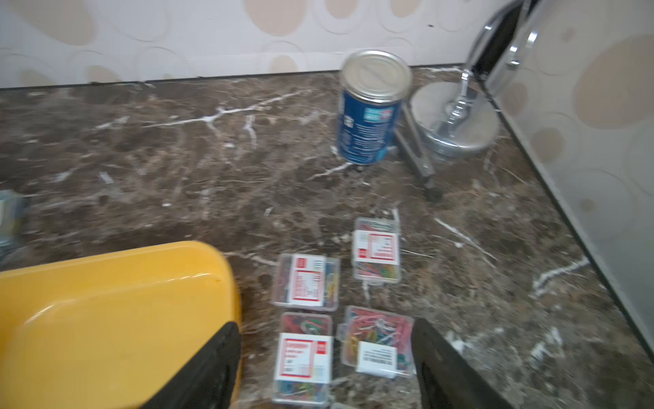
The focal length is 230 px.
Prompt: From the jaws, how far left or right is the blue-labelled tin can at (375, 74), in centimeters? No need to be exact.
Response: Maybe 6 centimeters to the right.

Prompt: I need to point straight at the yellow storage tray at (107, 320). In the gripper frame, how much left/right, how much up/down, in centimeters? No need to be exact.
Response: Move 23 centimeters to the left and 12 centimeters down.

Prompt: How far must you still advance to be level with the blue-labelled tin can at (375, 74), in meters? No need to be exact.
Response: Roughly 0.24 meters.

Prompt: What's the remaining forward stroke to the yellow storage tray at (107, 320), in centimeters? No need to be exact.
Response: I'd say 10 centimeters.

